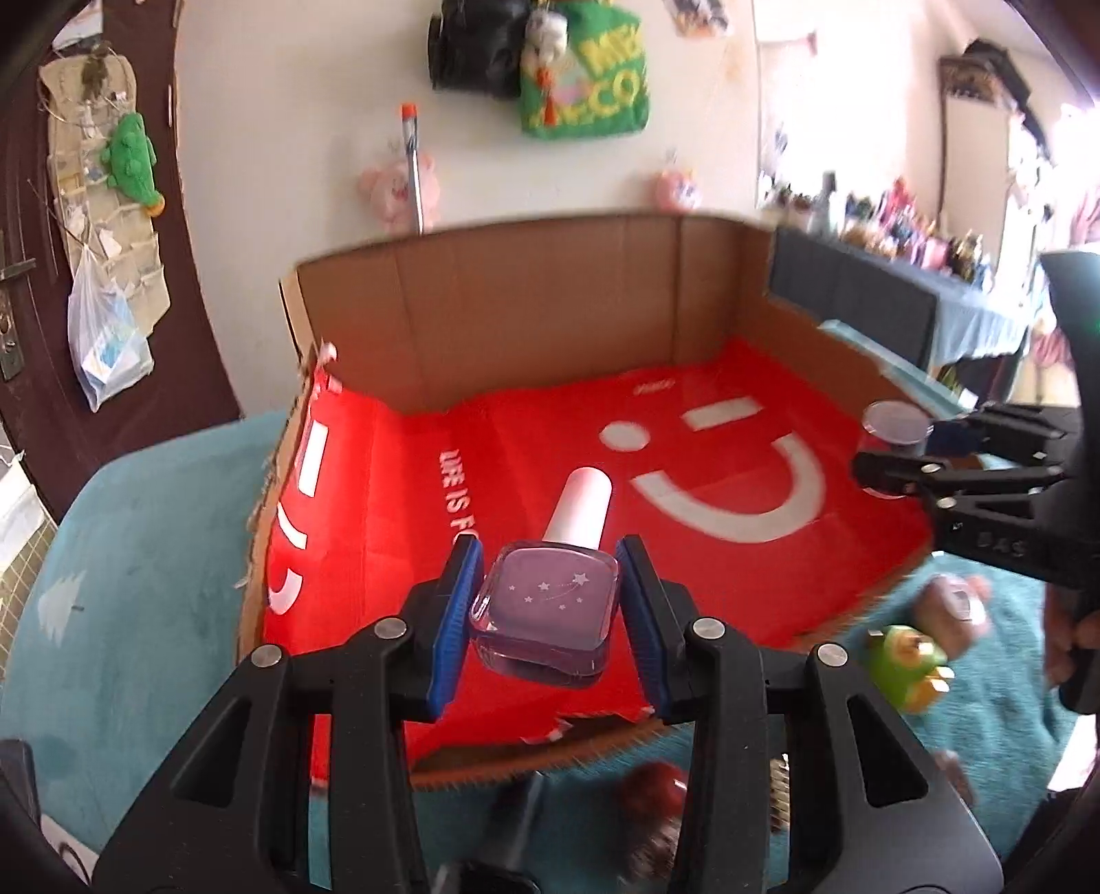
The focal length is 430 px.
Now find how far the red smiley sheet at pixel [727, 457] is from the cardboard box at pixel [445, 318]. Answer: 214 millimeters
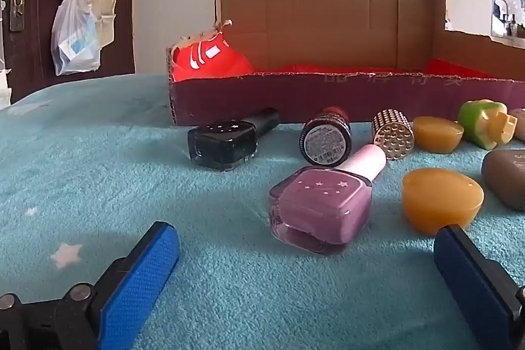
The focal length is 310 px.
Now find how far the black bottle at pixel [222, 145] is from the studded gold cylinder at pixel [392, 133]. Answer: 99 millimeters
